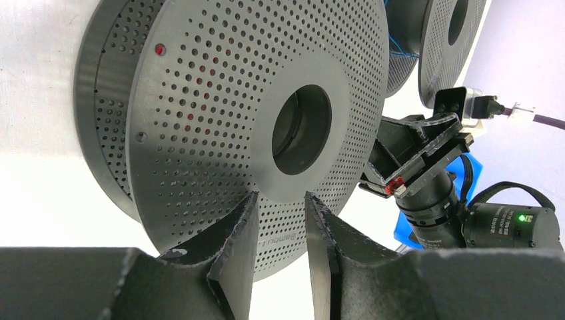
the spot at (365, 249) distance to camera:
7 cm
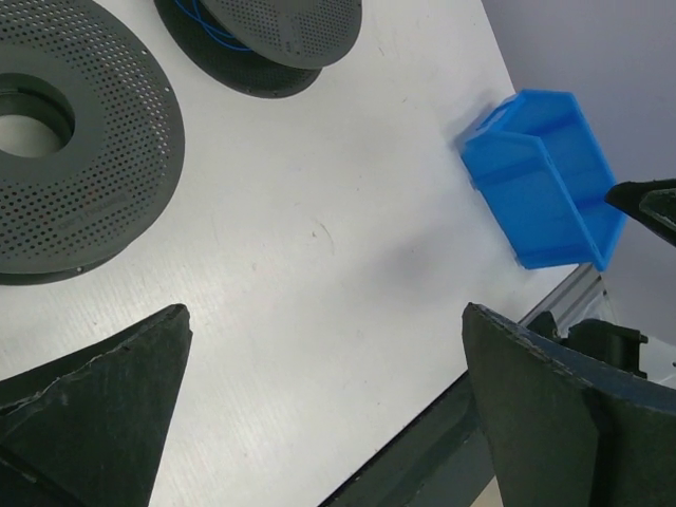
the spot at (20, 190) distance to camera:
27 cm
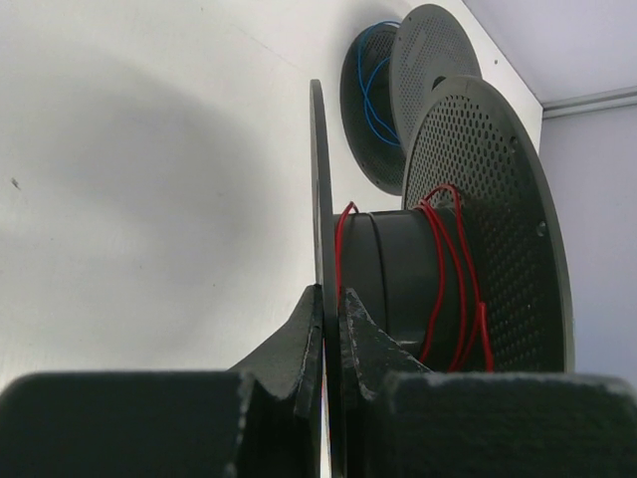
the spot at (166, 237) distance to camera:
32 cm
